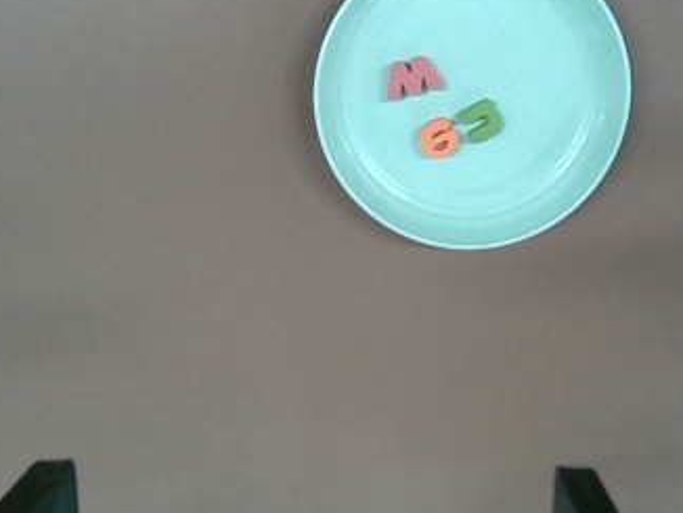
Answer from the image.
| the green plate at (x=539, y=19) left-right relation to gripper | Right. |
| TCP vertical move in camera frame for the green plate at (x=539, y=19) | Up. |
